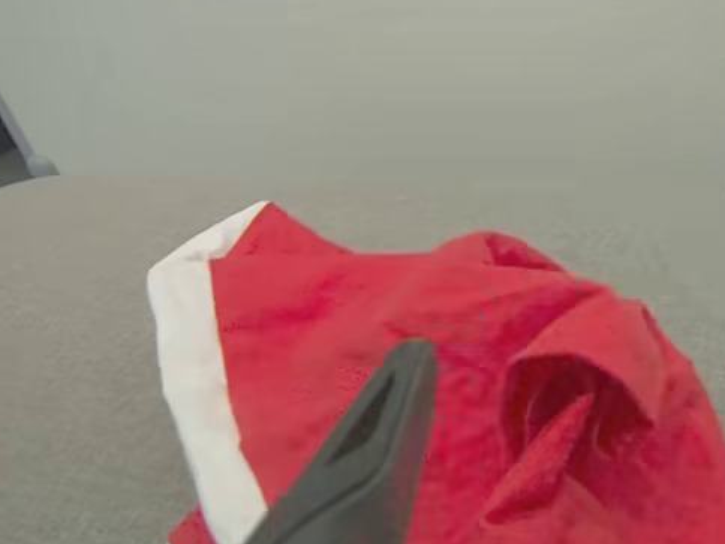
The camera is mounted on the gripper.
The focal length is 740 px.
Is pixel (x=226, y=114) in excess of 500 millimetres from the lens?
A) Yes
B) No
A) Yes
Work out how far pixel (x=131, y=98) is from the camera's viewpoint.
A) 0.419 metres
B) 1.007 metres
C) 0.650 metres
B) 1.007 metres
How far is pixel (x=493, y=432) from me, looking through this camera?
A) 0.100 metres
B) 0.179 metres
B) 0.179 metres
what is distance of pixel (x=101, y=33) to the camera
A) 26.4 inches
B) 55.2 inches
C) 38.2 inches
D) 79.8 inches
C) 38.2 inches
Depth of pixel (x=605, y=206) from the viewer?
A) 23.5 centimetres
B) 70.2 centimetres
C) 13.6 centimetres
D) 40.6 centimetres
D) 40.6 centimetres
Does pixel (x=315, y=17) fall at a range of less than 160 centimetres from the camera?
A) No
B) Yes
B) Yes
